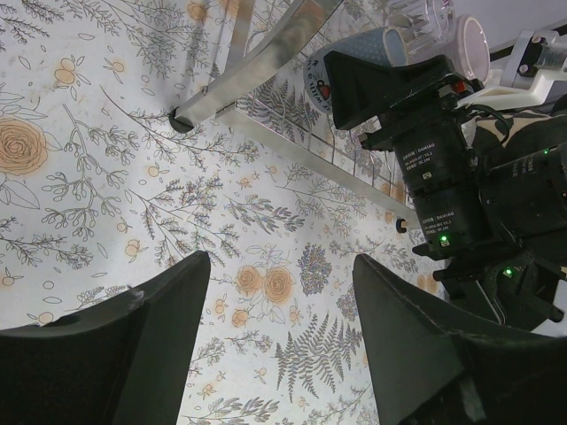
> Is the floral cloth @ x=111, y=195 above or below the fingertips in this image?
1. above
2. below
1. above
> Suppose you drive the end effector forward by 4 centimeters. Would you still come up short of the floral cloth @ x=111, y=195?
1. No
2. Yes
2. Yes
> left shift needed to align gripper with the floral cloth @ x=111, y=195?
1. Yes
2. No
1. Yes
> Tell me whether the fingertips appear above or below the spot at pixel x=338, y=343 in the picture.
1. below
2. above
2. above
